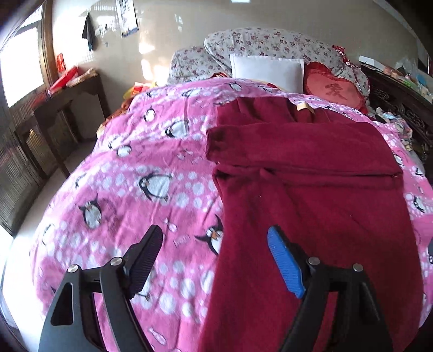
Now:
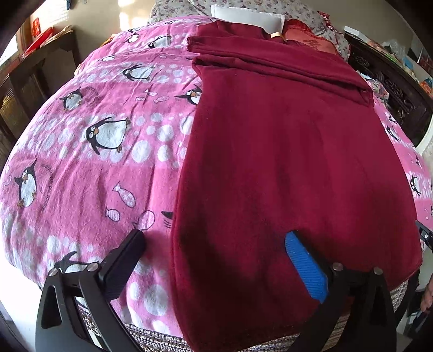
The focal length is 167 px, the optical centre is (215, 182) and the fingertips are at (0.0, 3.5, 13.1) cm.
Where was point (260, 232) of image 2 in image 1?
out of view
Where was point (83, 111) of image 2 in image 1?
[105, 236]
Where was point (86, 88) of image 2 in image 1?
[104, 199]
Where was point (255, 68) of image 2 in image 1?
[281, 177]
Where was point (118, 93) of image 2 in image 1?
[137, 217]
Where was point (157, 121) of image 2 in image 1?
[179, 273]
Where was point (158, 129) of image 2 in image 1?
[181, 283]
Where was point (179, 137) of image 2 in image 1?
[200, 295]
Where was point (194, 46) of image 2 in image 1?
[214, 152]
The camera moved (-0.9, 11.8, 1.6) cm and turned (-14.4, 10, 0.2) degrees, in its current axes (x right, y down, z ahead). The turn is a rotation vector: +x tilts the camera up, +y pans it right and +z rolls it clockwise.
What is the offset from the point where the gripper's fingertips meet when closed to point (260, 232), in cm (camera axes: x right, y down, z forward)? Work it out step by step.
In image 1: out of view, so can't triangulate
Depth ≈ 10.4 cm
Right of the camera ≈ 3.0 cm
Down from the camera ≈ 3.3 cm
From the fingertips = (right, down, depth) − fingertips = (3.0, 3.3, 10.4) − (0.0, 3.5, 13.1) = (3.0, -0.2, -2.7) cm
If I closed now, would that point be between the fingertips? maybe
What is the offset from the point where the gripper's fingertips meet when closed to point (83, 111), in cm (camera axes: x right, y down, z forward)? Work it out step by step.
In image 1: (105, 236)
Lens distortion: too large to triangulate
Depth ≈ 14.6 cm
Right of the camera ≈ -16.5 cm
Down from the camera ≈ -8.9 cm
From the fingertips = (right, down, depth) − fingertips = (-16.5, -8.9, 14.6) − (0.0, 3.5, 13.1) = (-16.5, -12.4, 1.5) cm
If I closed now, would that point be between the fingertips? no
